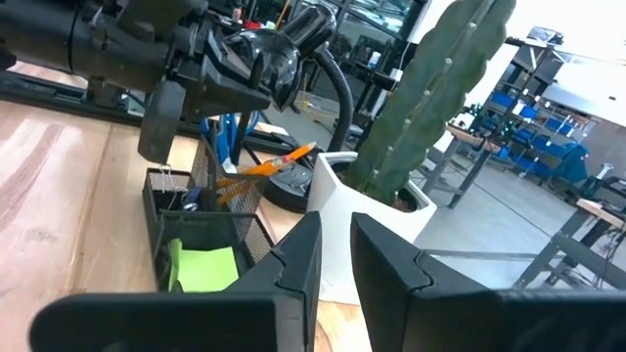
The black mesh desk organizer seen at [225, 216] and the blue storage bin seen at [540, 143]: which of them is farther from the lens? blue storage bin
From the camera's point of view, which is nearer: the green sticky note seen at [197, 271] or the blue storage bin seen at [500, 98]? green sticky note
